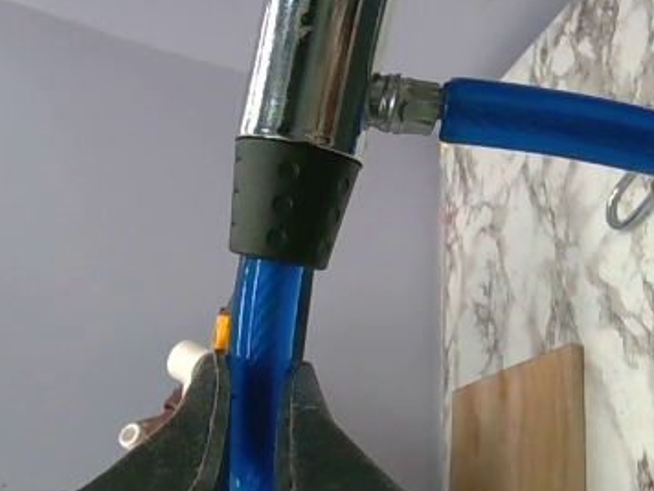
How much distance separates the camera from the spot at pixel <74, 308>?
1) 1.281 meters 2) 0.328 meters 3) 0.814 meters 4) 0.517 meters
3)
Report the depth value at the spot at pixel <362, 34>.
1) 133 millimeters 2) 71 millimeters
1)
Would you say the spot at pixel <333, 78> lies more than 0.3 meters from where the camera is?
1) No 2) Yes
1)
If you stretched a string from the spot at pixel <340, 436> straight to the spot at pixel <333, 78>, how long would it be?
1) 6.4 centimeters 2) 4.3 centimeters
1)
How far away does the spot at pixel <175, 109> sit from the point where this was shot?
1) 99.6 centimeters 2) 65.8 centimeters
1)
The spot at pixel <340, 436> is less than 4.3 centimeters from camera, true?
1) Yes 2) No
2)
